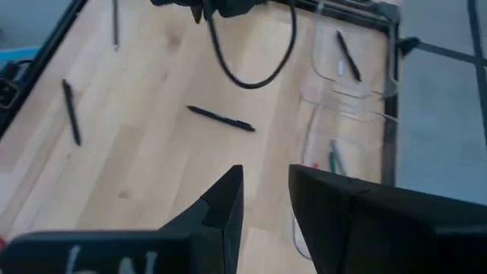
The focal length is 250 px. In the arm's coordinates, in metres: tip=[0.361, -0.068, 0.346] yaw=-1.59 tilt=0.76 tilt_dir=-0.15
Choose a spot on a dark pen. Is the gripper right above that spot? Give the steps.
Dark pen: pixel (236, 122)
Going straight down, the gripper lands at: (223, 222)
Error right in the picture ≈ 0.017 m
Error up in the picture ≈ 0.189 m
Picture right, in the arm's axes = (cos(yaw), sin(yaw)) = (cos(-1.59), sin(-1.59)) = (-0.019, -1.000)
Picture up, in the arm's axes = (-sin(yaw), cos(yaw)) = (1.000, -0.019)
Move = error right × picture right + error up × picture up = 0.017 × (-0.019, -1.000) + 0.189 × (1.000, -0.019) = (0.189, -0.021) m
Target = tip + move = (0.361, -0.068) + (0.189, -0.021) = (0.550, -0.089) m
Length of the move = √(0.189² + (-0.021)²) = 0.190 m
Lined up (within 0.02 m)? 0.190 ≥ 0.02, so no
